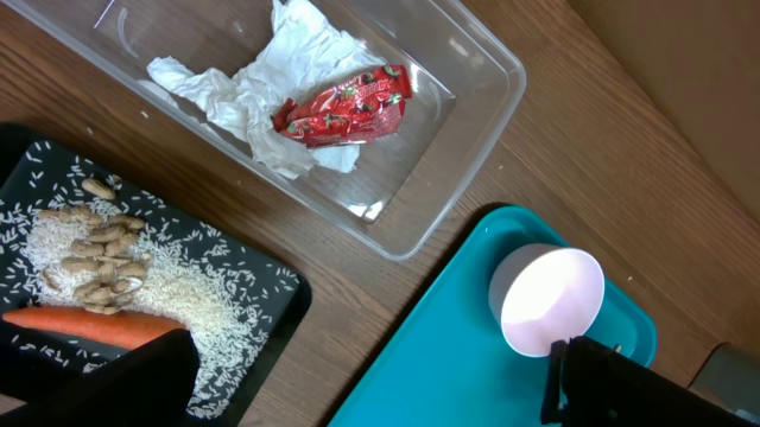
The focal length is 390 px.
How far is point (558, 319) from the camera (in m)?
0.41
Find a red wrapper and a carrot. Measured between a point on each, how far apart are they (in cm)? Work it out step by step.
Red wrapper: at (352, 114), depth ~ 30.9 cm
Carrot: at (125, 330), depth ~ 32.1 cm
Difference in the image plane ~ 26.1 cm
Depth difference = 32.1 - 30.9 = 1.2 cm
Distance = sqrt(difference in the image plane**2 + depth difference**2) = sqrt(26.1**2 + 1.2**2) = 26.1 cm
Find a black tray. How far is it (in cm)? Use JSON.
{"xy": [32, 374], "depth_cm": 32.1}
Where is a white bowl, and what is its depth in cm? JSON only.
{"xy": [548, 280], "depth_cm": 41.3}
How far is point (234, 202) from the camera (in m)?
0.35
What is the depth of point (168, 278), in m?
0.34
